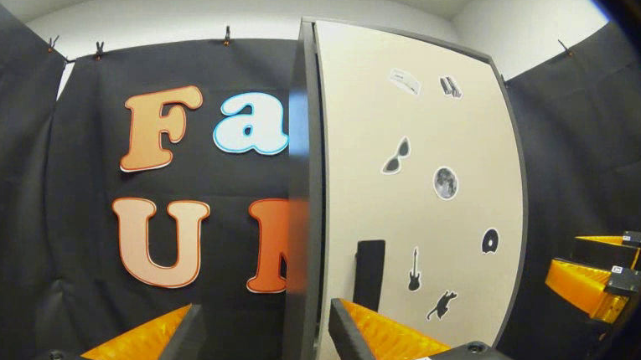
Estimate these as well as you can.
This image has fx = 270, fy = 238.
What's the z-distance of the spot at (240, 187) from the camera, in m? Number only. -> 0.731
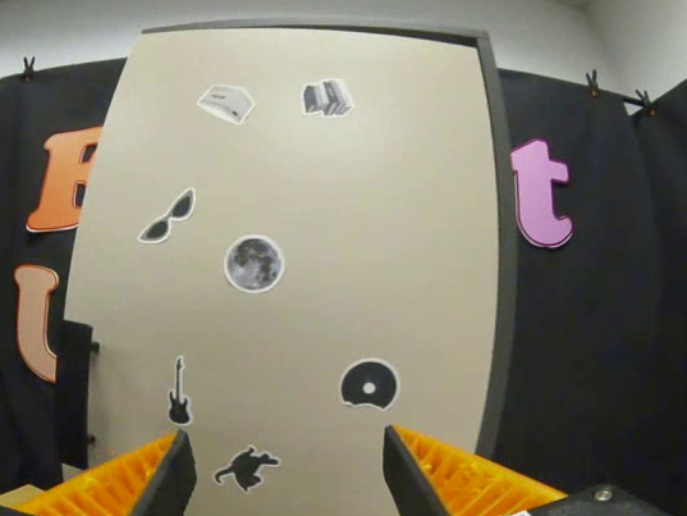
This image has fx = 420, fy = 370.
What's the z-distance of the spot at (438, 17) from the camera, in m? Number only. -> 1.353
